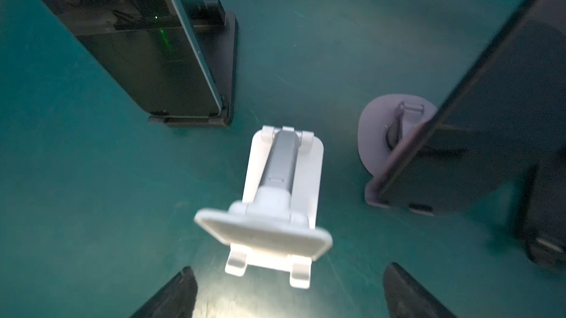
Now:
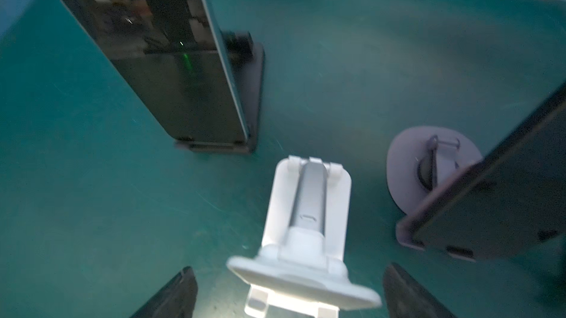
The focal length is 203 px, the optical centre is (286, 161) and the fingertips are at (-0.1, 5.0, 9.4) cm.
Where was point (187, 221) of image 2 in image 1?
[168, 194]
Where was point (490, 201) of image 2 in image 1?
[442, 159]
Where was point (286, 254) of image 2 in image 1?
[254, 209]
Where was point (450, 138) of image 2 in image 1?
[415, 104]
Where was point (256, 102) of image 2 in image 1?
[230, 75]
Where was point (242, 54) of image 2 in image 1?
[213, 24]
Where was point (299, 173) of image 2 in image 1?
[271, 141]
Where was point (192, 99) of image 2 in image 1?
[167, 74]
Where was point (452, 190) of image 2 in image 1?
[408, 148]
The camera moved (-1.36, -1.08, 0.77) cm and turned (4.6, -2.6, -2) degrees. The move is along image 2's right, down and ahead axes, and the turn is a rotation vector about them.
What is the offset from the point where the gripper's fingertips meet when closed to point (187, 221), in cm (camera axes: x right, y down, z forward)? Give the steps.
Match in image 1: (168, 194)
Lens distortion: small, but non-square pixels can throw off triangulation
Depth by eye ~ 18.7 cm
Right of the camera ~ -9.1 cm
Down from the camera ~ 5.2 cm
From the fingertips = (right, down, depth) - fingertips = (-9.1, 5.2, 18.7) - (-0.1, 5.0, 9.4) = (-9.0, 0.2, 9.3) cm
Between the fingers? no
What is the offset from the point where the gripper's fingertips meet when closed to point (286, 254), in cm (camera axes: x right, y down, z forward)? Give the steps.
Match in image 1: (254, 209)
Lens distortion: small
Corrected for the turn = (254, 209) rotated by (-4.6, 2.6, 2) degrees = (261, 225)
Disparity in y = 225 - 254 = -29 px
Pixels from centre = 225 - 161 = 64 px
Depth = (focal length * move down - pixels from centre * move ahead) / disparity = (203 * (-1.08) - 64 * 0.77) / (-29) = (-219.24 - 49.28) / (-29) = -268.52 / (-29) = 9.3 cm
Right of the camera ~ 0.0 cm
Down from the camera ~ 4.0 cm
From the fingertips = (right, down, depth) - fingertips = (0.0, 4.0, 9.3) - (-0.1, 5.0, 9.4) = (0.1, -1.0, -0.1) cm
Between the fingers? maybe
